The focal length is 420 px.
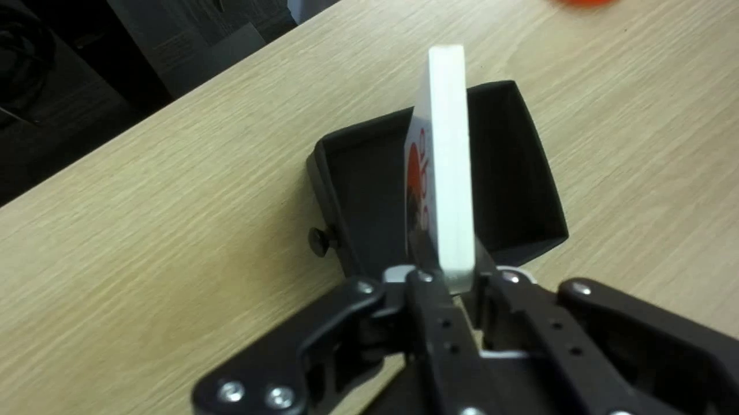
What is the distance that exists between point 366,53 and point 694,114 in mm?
353

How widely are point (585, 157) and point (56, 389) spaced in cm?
47.9

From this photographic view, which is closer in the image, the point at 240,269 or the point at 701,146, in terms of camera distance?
the point at 240,269

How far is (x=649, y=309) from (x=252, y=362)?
0.101 meters

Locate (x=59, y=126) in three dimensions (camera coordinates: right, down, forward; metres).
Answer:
(-0.743, -0.199, 1.019)

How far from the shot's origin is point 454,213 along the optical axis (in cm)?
14.8

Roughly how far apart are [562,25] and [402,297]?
393 mm

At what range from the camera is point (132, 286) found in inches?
12.41

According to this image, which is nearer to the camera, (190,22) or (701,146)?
(701,146)

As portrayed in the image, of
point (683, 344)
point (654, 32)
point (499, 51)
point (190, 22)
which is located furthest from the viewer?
point (190, 22)

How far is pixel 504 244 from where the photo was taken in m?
0.370

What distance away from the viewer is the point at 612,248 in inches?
16.23

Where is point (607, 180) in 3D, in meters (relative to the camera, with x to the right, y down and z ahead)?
(0.233, -0.028, 0.415)

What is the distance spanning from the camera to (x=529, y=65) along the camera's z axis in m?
0.401

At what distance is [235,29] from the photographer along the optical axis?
44.74 inches

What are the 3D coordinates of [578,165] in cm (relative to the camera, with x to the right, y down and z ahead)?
(20.2, -4.2, 40.8)

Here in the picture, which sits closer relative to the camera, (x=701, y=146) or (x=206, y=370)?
(x=206, y=370)

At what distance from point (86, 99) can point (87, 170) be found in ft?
2.965

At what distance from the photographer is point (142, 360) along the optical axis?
31.5 cm

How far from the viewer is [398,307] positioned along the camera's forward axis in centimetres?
12.2

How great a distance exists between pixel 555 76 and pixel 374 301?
1.227ft

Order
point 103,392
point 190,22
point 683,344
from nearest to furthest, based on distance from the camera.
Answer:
point 683,344, point 103,392, point 190,22

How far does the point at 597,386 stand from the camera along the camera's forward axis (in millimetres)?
76
